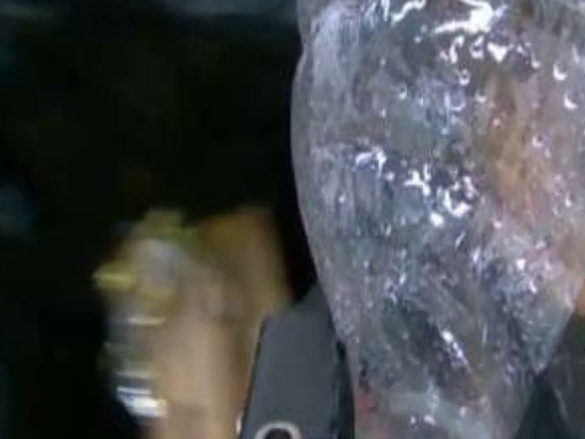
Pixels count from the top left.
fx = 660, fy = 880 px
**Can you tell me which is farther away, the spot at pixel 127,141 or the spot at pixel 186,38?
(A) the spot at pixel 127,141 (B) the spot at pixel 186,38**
A

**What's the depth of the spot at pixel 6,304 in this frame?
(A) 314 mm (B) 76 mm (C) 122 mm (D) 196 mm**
A

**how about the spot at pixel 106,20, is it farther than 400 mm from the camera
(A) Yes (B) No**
B

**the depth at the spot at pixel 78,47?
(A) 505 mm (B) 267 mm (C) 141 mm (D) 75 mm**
B

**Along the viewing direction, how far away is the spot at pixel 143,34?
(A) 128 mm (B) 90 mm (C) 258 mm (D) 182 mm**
C

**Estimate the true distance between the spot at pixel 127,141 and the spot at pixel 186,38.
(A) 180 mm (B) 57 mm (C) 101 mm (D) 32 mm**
B

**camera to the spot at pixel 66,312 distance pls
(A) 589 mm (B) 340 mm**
B

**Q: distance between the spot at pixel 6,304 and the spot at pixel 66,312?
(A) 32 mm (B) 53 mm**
A

